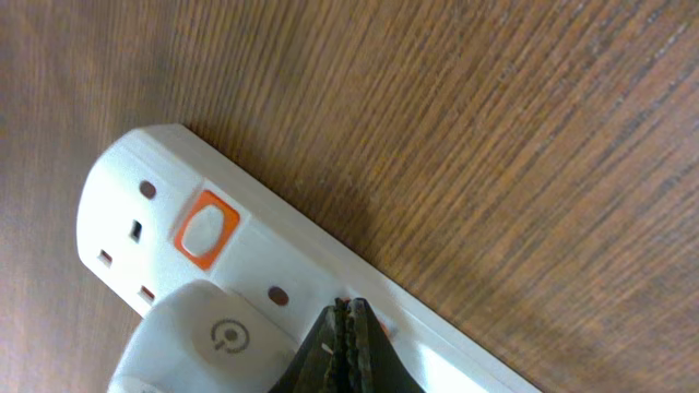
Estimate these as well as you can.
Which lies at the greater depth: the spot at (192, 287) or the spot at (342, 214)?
Farther: the spot at (342, 214)

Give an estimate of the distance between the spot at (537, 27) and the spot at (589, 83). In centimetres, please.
I get 1.8 centimeters.

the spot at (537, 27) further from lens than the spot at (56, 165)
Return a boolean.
false

